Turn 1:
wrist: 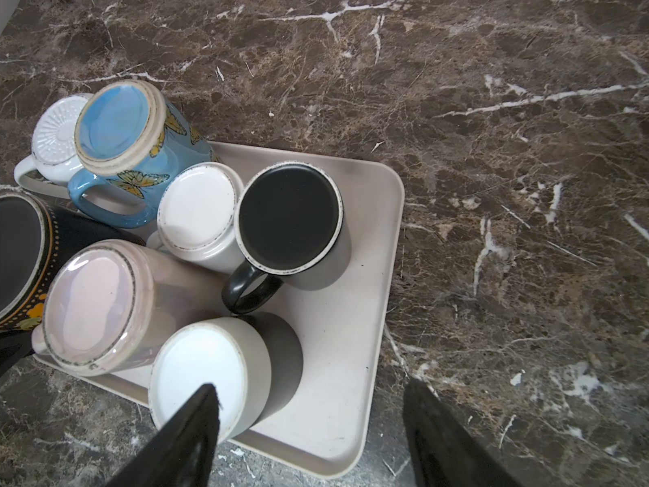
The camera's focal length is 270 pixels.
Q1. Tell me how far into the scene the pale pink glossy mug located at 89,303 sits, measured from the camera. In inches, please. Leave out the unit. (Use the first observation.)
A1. 6.8

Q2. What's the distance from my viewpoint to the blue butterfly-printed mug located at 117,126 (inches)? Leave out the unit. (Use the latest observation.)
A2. 8.2

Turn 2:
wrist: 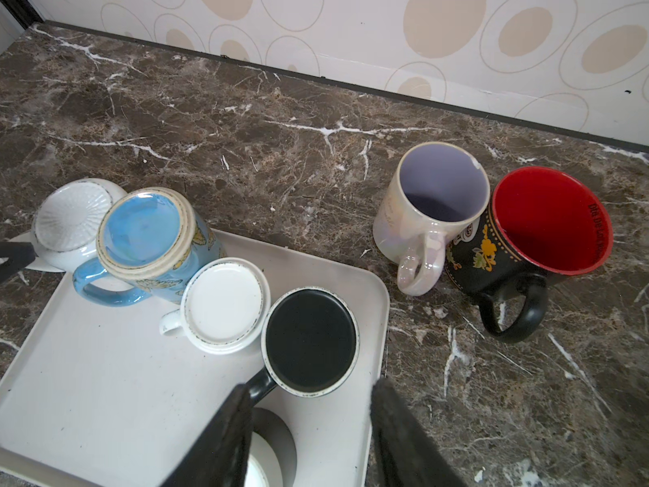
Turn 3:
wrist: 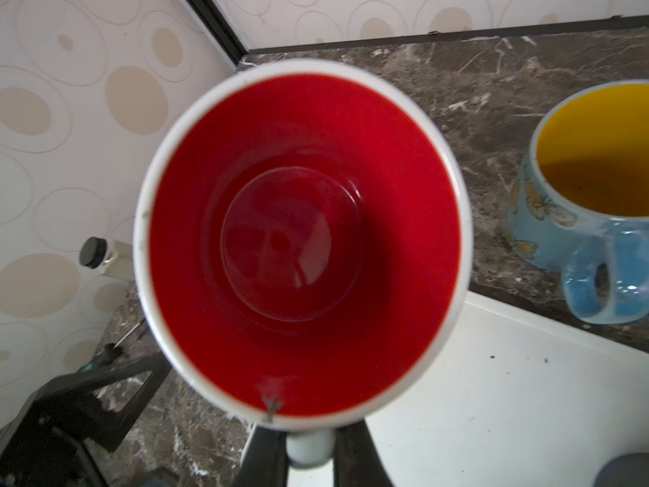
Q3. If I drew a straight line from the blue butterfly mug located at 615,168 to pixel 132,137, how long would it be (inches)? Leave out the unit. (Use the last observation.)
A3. 25.7

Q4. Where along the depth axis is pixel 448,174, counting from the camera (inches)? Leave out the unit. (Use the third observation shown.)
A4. 2.7

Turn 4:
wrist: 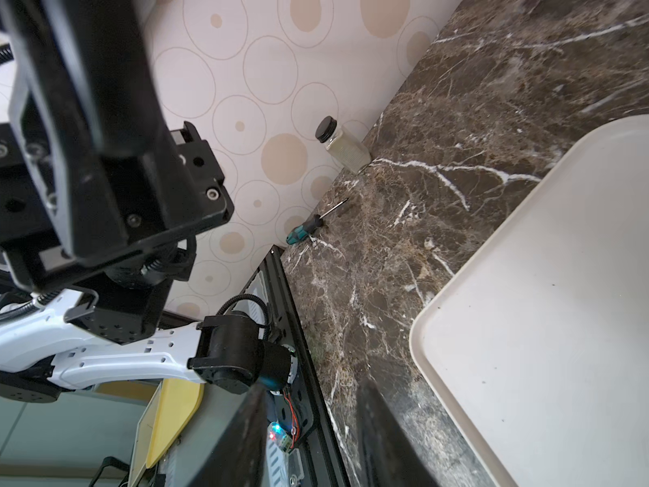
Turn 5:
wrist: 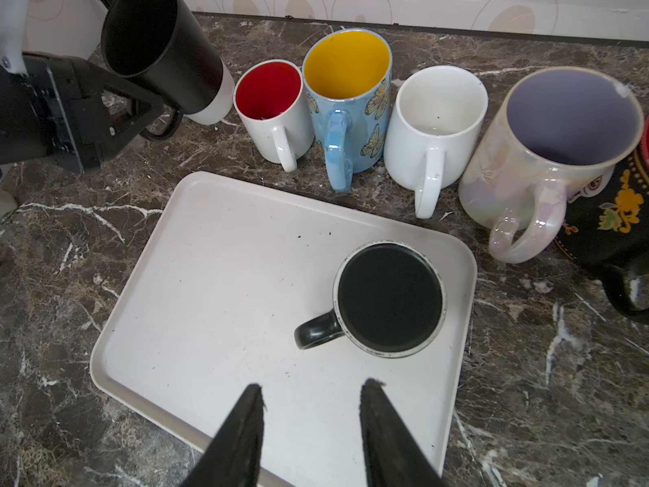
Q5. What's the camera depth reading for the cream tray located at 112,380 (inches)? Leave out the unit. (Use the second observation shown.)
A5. 11.1

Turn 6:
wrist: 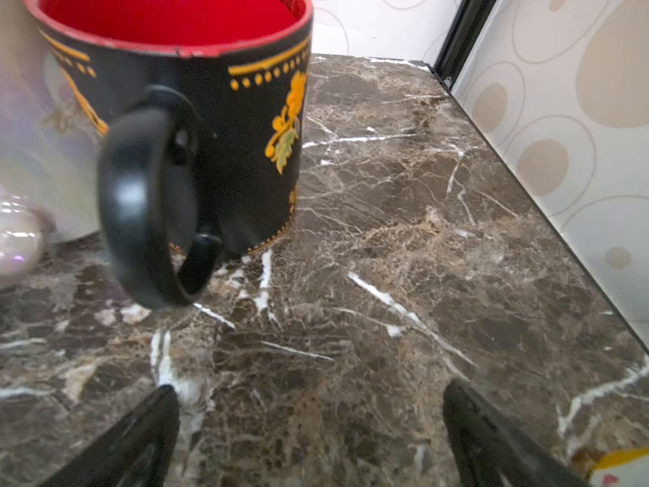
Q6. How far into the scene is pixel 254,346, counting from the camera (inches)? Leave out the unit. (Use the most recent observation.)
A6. 5.7

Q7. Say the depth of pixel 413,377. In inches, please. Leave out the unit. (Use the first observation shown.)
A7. 9.6

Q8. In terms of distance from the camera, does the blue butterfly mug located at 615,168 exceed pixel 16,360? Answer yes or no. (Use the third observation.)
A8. no

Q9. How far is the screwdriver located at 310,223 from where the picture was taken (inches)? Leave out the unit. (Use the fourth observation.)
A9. 21.5

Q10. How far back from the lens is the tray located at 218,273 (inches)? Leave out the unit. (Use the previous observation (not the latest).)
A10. 12.9

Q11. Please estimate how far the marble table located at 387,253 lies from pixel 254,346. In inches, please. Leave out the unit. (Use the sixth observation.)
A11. 4.1

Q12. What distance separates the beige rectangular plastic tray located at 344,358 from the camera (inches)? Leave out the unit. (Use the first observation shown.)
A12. 9.9

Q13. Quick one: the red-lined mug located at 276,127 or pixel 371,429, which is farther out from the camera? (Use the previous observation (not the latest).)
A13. red-lined mug located at 276,127

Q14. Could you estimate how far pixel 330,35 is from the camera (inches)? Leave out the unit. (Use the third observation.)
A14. 18.8

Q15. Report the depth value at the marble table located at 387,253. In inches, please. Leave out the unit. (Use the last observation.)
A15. 7.5

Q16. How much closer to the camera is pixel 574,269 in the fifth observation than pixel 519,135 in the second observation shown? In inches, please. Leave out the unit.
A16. 6.2

